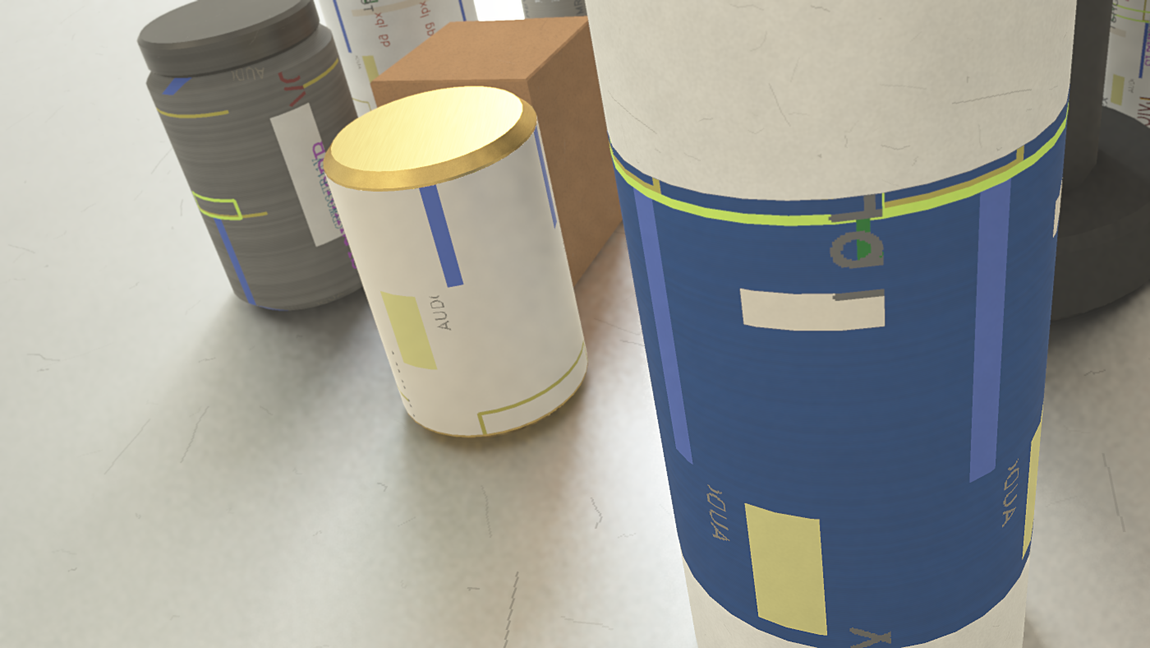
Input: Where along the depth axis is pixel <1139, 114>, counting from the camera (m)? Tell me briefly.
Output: That's 0.463 metres.
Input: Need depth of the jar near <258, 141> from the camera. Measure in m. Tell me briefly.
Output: 0.441 metres, roughly.
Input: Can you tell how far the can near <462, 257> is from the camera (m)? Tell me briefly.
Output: 0.343 metres or so.
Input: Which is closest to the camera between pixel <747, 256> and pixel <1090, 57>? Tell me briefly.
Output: Pixel <747, 256>, it seems.
